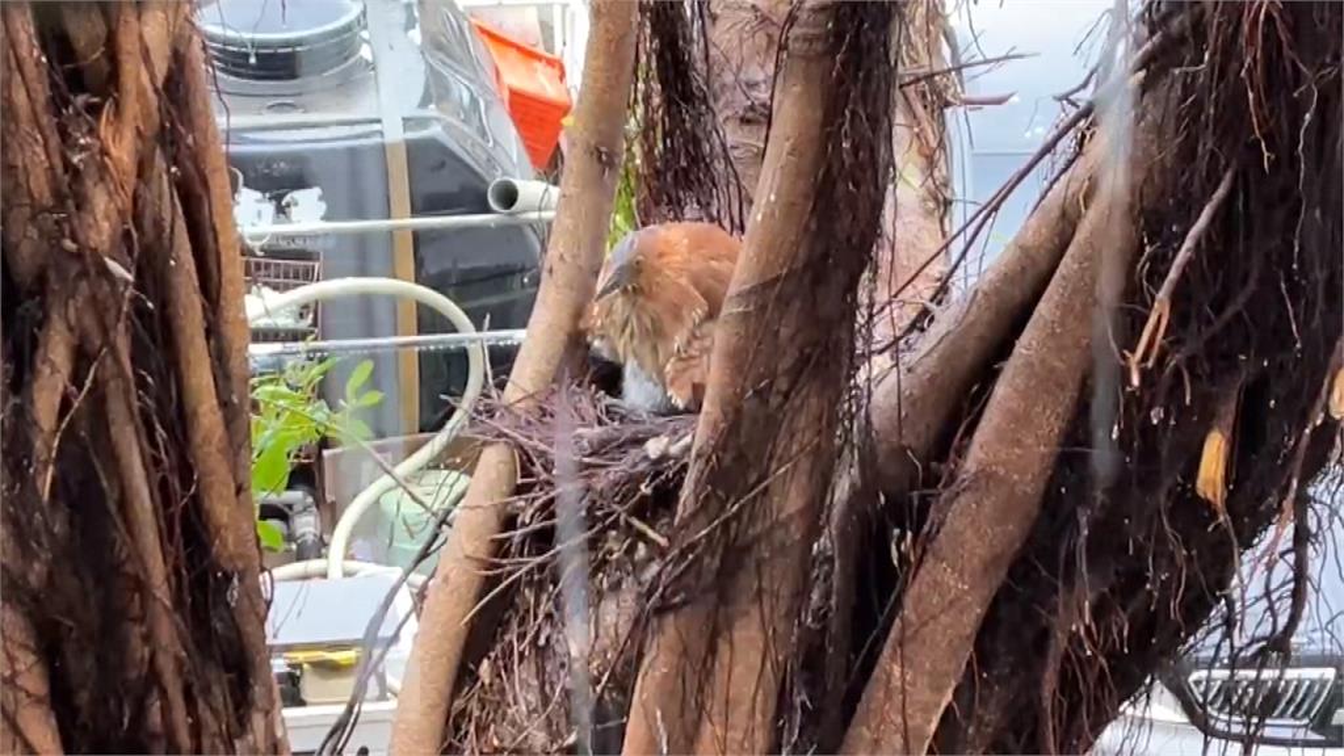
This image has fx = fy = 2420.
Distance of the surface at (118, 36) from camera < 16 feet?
yes
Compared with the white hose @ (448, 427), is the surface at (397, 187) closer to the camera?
no
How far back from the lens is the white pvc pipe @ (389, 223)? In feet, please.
Maybe 16 feet.
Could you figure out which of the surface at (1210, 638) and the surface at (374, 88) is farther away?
Probably the surface at (374, 88).
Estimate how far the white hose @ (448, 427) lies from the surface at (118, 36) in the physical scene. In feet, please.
I get 5 feet.
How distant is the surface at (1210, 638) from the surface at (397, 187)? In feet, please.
Around 8 feet, point to point.
